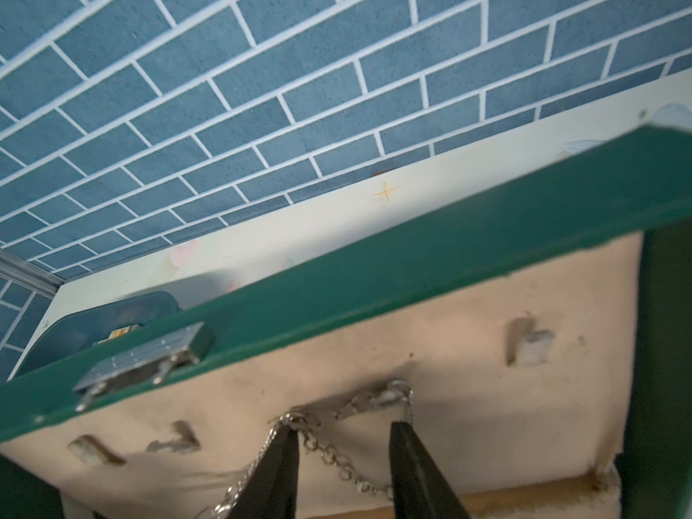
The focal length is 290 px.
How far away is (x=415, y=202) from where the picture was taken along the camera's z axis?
0.357 metres

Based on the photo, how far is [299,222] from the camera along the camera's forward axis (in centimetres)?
41.2

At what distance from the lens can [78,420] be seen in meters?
0.094

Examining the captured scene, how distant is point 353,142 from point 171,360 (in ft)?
1.167

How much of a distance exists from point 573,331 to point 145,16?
0.394m

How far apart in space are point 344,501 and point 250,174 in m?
0.389

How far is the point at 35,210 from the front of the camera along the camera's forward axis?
447 millimetres

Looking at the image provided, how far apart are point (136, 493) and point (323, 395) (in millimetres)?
104

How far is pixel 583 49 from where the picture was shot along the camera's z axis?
314 millimetres

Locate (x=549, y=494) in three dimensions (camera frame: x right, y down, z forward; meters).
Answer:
(0.076, 0.082, 0.109)

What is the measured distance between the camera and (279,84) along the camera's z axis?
327 mm

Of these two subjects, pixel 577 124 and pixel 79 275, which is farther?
pixel 79 275

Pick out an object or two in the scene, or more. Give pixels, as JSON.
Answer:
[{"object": "small hook", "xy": [400, 388]}, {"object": "jewelry chain", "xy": [340, 458]}]

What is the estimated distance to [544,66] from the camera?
32.4cm

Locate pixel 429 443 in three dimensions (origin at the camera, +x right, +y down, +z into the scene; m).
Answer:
(0.029, 0.059, 0.100)

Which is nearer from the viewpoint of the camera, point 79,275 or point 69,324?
point 69,324

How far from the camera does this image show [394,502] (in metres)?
0.082

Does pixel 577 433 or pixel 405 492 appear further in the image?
pixel 577 433
